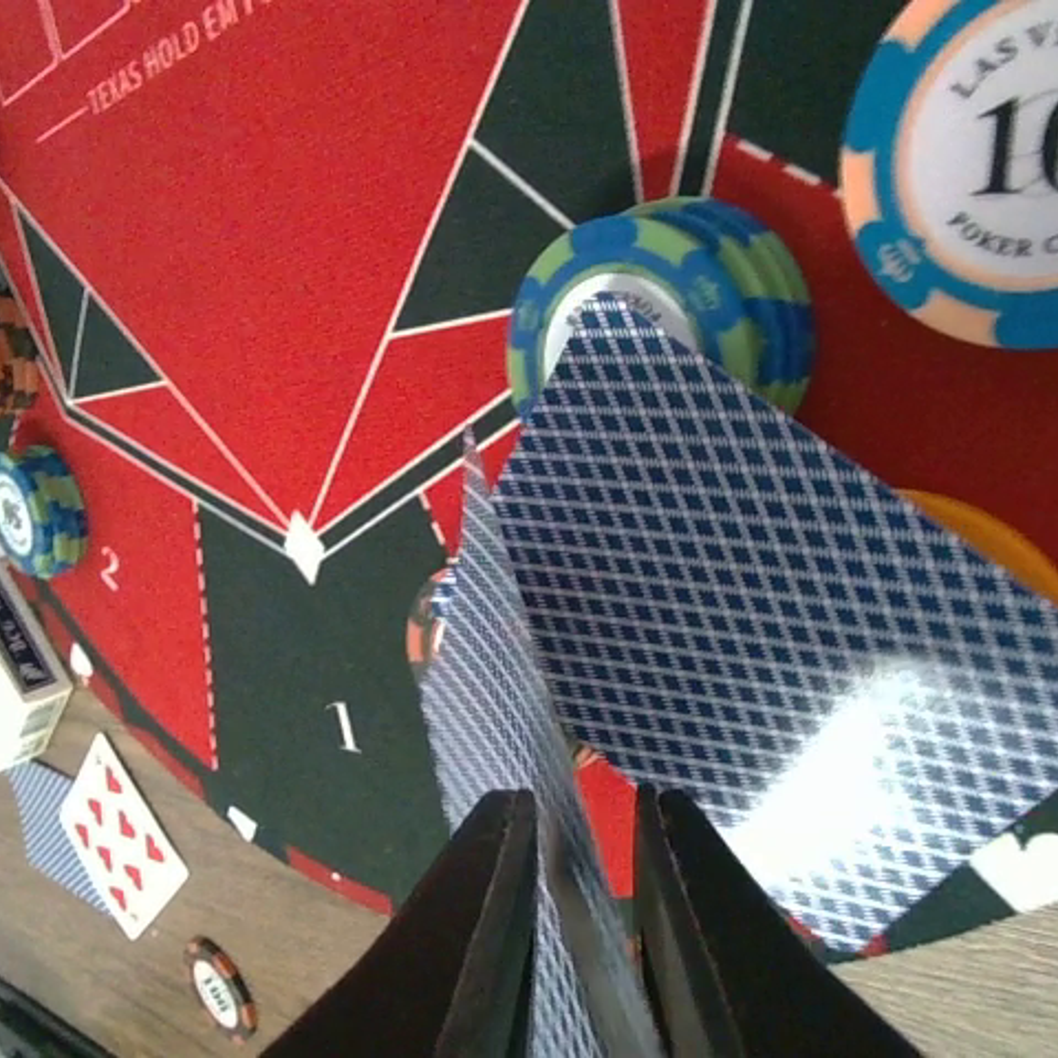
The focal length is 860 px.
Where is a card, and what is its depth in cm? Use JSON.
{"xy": [135, 869], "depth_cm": 32.5}
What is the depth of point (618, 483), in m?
0.122
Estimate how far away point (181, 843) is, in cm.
29.5
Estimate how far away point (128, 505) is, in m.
0.247
